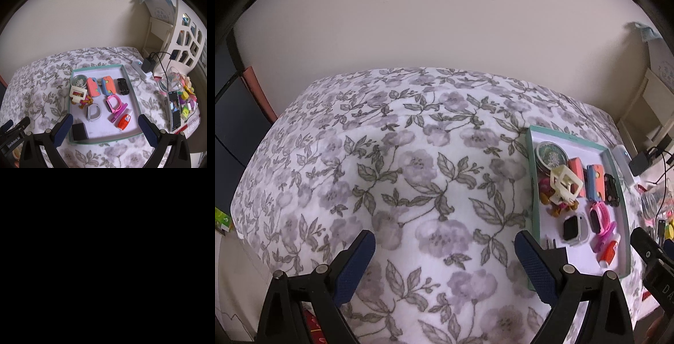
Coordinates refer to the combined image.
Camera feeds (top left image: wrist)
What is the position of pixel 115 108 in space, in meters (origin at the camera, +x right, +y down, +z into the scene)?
(0.036, 0.059, 0.266)

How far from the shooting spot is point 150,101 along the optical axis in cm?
27.9

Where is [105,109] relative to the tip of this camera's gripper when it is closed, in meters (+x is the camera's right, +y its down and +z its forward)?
(0.001, 0.027, 0.135)

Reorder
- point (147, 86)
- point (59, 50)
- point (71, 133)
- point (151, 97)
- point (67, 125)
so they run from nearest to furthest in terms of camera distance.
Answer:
point (67, 125) → point (71, 133) → point (151, 97) → point (147, 86) → point (59, 50)

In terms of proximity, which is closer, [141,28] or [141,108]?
[141,108]

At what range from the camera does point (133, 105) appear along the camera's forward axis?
0.890 feet

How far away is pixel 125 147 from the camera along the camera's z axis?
0.20 m

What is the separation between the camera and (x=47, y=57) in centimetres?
46.5

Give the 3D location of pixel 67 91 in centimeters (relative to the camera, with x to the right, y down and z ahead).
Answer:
(-15.5, 0.0, 30.7)

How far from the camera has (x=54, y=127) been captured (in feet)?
0.22

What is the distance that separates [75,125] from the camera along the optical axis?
0.693ft

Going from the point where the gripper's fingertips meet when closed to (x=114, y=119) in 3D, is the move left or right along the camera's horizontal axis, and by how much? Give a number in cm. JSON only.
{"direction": "right", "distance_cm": 2.8}

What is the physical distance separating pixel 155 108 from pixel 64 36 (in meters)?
0.66

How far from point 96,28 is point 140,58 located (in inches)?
13.66

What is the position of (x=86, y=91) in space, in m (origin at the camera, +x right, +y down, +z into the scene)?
(-0.056, 0.002, 0.238)

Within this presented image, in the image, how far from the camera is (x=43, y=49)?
426 millimetres

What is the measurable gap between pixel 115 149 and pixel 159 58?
325mm

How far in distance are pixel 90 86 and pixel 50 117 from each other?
0.661 feet

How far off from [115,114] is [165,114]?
21.4cm

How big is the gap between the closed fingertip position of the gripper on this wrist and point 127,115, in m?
0.13

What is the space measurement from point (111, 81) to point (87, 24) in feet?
1.37

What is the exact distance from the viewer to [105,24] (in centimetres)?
37.8

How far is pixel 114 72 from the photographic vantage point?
0.35 metres

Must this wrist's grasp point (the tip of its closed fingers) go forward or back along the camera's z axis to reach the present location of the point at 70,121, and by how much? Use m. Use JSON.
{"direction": "back", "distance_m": 0.036}

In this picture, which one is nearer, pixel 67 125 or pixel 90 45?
pixel 67 125

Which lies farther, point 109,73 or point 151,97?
point 109,73

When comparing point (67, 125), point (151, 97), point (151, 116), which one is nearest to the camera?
point (67, 125)
